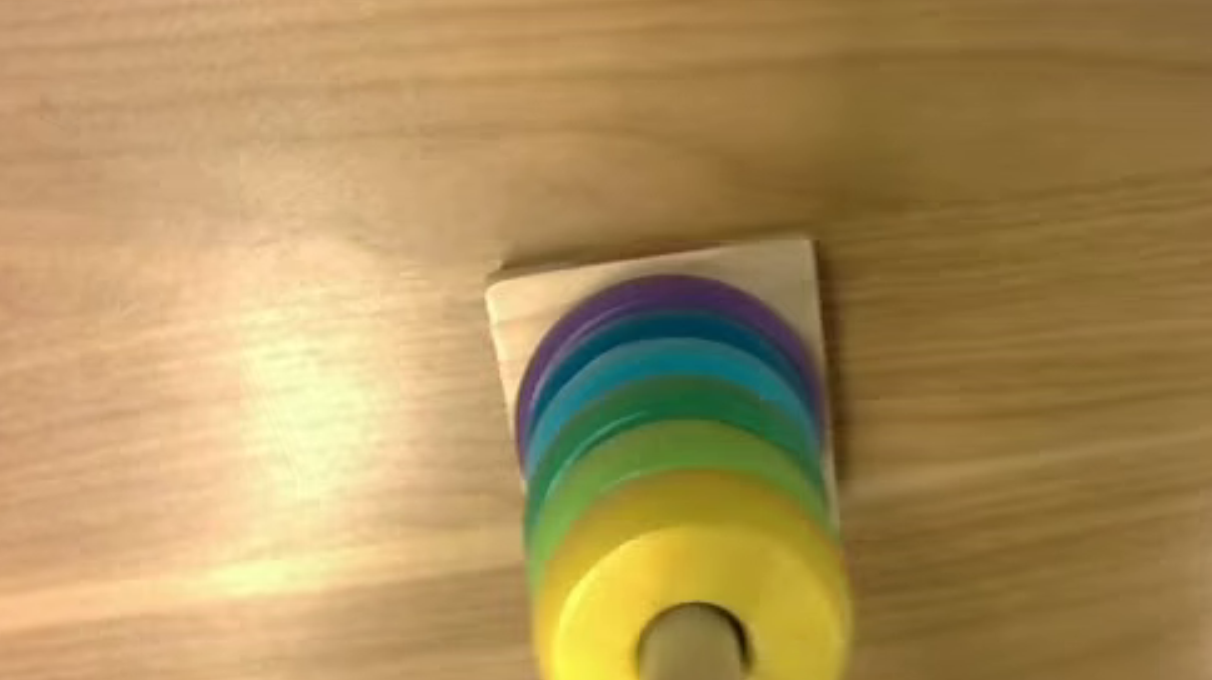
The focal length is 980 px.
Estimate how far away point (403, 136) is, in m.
0.249
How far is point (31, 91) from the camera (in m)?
0.237
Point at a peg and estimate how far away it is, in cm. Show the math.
Pixel: (690, 678)
Endpoints: (642, 679), (746, 672)
Apparent size = sqrt((746 - 642)^2 + (679 - 672)^2) = 104 px
Actual size ≈ 1.4 cm
Distance = focal length * actual size / apparent size = 980 * 1.4 / 104 = 13.2 cm
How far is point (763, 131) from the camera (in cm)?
25.7
